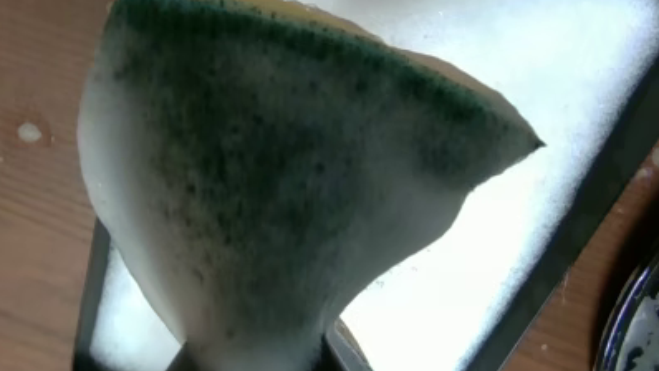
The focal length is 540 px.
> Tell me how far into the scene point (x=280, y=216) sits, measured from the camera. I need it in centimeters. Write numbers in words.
Eight centimetres.
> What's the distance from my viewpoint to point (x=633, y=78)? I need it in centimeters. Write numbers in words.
Twenty-two centimetres.
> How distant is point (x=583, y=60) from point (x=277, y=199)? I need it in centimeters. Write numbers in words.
Eighteen centimetres.
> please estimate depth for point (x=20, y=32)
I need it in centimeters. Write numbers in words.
Twenty-two centimetres.
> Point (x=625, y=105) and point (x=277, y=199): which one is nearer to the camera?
Point (x=277, y=199).
